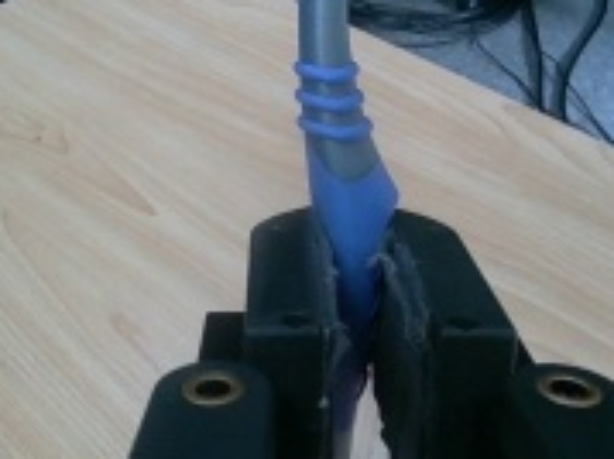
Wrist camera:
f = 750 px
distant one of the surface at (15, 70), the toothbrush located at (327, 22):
the surface at (15, 70)
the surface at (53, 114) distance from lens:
0.42 m
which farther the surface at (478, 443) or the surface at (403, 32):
the surface at (403, 32)
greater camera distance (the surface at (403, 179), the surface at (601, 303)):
the surface at (403, 179)
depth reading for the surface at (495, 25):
1.57 m
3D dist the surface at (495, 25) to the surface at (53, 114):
1.32 m
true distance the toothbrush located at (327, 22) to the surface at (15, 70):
0.40 m
